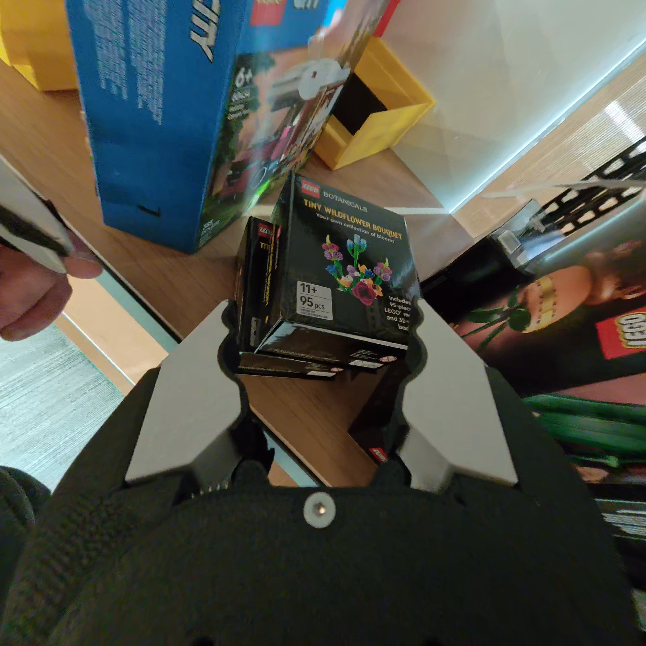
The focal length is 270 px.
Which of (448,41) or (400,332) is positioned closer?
(400,332)

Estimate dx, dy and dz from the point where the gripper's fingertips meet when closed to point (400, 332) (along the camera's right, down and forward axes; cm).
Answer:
(5.2, 2.1, 2.9)

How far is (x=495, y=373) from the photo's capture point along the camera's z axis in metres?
0.085

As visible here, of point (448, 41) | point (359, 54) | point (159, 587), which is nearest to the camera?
point (159, 587)

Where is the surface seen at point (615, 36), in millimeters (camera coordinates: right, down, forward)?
(418, -409, 387)

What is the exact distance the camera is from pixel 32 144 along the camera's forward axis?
23.9 centimetres

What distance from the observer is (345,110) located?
51.4 centimetres

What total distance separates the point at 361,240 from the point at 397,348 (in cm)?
8.6

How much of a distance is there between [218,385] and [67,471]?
35 millimetres

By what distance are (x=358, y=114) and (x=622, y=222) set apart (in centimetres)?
47.7

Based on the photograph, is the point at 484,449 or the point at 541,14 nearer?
the point at 484,449

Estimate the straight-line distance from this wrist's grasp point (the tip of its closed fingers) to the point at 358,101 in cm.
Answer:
51.5

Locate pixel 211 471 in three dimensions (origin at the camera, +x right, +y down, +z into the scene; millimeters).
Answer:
(-27, 35, 64)

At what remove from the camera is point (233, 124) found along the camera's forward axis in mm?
177

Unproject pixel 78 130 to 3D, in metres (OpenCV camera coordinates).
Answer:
(-0.240, -0.189, 0.266)

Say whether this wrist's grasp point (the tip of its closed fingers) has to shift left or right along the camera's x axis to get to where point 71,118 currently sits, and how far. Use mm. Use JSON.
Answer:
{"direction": "left", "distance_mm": 249}

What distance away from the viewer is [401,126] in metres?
0.525

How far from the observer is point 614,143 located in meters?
0.427

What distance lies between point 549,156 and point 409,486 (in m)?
0.652

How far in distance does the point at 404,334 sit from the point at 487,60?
59.3cm

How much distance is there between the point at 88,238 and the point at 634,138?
28.88 inches

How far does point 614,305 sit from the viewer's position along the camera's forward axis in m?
0.131

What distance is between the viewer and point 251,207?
0.326 m

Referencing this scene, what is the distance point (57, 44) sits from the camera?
9.61 inches

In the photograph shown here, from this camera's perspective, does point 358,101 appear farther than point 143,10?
Yes

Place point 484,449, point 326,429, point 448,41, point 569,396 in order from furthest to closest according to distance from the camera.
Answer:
point 448,41
point 326,429
point 569,396
point 484,449

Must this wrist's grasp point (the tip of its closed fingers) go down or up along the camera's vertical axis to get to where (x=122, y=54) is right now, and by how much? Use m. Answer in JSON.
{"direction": "up", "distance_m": 0.124}
